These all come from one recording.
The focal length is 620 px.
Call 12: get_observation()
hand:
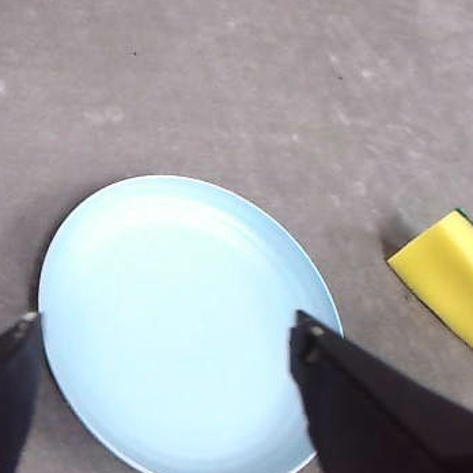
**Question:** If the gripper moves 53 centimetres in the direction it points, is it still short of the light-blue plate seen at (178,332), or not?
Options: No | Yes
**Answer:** No

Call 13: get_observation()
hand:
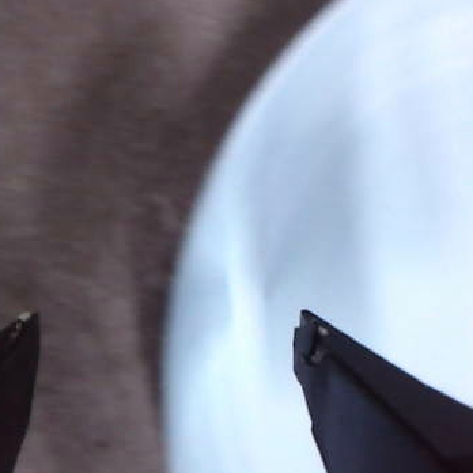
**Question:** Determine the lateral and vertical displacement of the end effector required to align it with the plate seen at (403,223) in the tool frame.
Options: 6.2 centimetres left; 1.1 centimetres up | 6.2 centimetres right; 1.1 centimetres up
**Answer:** 6.2 centimetres right; 1.1 centimetres up

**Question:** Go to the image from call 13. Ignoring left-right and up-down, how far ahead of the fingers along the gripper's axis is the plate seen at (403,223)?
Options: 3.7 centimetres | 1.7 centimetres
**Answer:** 3.7 centimetres

